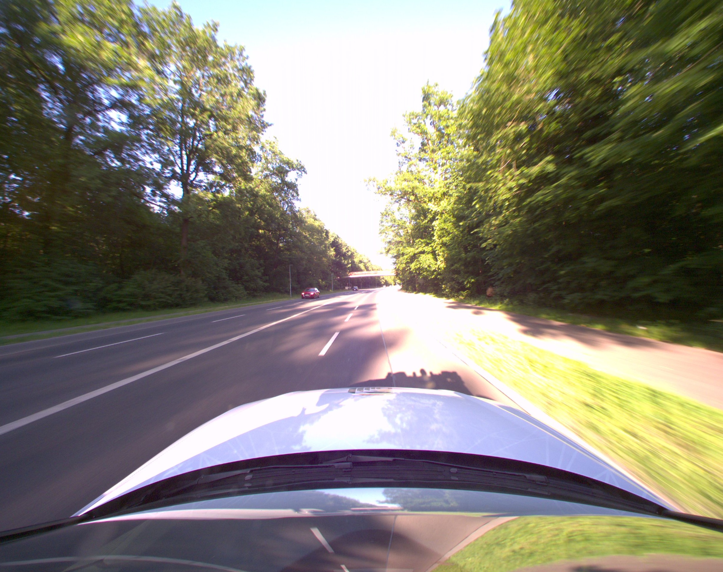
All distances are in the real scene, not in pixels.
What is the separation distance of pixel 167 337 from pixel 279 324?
372 centimetres

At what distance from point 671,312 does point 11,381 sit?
1497 cm

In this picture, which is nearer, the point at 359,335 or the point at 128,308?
the point at 359,335

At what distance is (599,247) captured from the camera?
995 cm

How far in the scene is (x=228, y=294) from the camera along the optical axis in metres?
30.1

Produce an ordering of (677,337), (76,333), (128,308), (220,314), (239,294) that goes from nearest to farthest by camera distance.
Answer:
1. (677,337)
2. (76,333)
3. (220,314)
4. (128,308)
5. (239,294)

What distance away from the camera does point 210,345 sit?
23.6ft

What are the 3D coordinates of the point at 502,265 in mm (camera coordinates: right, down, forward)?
(7831, -1070, 15571)

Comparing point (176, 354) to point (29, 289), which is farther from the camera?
point (29, 289)

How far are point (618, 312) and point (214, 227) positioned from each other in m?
27.2

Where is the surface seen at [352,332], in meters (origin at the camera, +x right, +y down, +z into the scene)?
(-0.46, 1.57, 8.99)

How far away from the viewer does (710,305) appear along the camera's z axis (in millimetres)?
6790

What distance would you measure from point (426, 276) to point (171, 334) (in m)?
31.4

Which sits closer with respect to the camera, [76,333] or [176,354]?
[176,354]

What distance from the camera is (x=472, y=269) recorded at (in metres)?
23.0

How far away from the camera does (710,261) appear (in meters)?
6.05

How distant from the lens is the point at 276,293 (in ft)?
142

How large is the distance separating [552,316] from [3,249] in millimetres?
36186

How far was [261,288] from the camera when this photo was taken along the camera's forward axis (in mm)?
39996

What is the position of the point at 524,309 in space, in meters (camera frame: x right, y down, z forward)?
(7.88, 1.22, 13.49)

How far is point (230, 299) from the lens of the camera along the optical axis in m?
30.2

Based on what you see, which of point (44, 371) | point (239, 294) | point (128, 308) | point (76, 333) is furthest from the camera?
point (239, 294)

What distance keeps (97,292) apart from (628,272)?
28.1 meters
